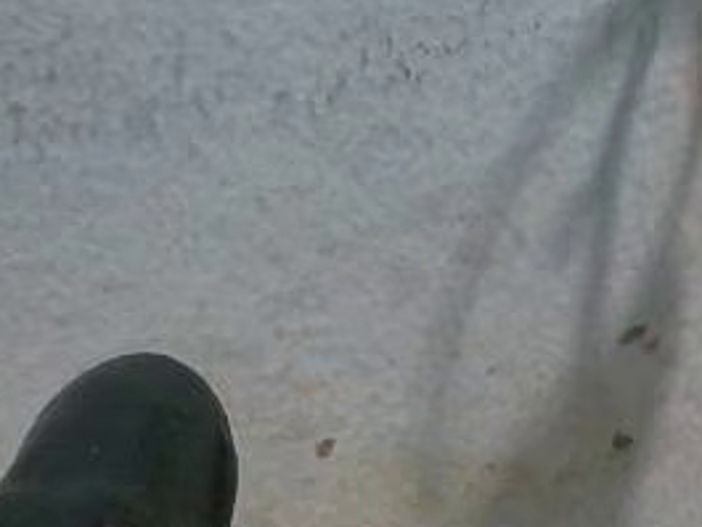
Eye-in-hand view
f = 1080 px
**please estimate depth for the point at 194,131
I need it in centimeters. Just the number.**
17.8

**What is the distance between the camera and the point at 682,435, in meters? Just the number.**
0.229

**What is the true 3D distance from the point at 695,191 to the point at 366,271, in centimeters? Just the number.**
6.7

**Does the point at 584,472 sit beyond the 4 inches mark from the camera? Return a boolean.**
true

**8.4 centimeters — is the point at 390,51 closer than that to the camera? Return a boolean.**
false

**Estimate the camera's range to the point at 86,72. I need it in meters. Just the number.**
0.170

